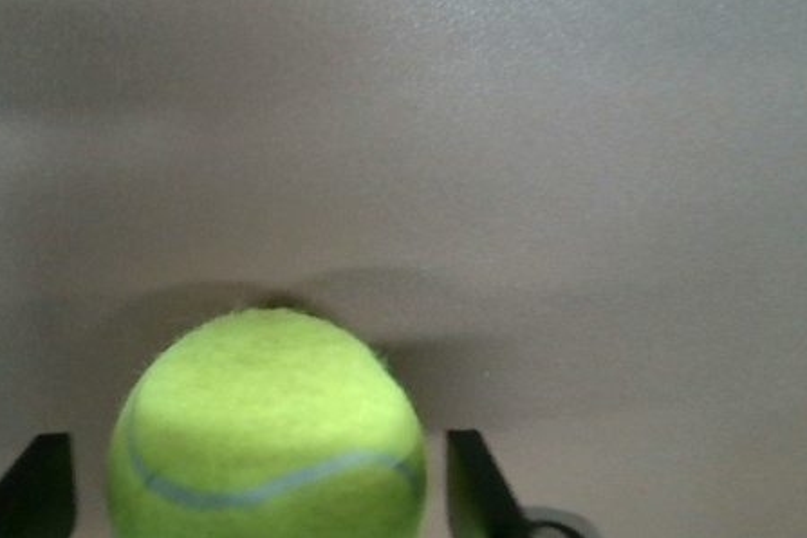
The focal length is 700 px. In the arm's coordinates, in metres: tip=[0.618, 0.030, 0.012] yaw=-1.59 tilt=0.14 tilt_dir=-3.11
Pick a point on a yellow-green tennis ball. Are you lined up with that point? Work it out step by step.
Yellow-green tennis ball: at (266, 466)
Going straight down, the gripper lands at: (259, 452)
Gap right in the picture ≈ 0.004 m
Gap up in the picture ≈ 0.025 m
Picture right, in the arm's axes = (cos(yaw), sin(yaw)) = (cos(-1.59), sin(-1.59)) = (-0.019, -1.000)
Picture up, in the arm's axes = (-sin(yaw), cos(yaw)) = (1.000, -0.019)
Move = gap right · picture right + gap up · picture up = 0.004 · (-0.019, -1.000) + 0.025 · (1.000, -0.019) = (0.025, -0.004) m
Goal = tip + move = (0.618, 0.030) + (0.025, -0.004) = (0.643, 0.026) m
Distance to move = √(0.025² + (-0.004)²) = 0.025 m
Lined up (within 0.02 m)? 0.025 ≥ 0.02, so no
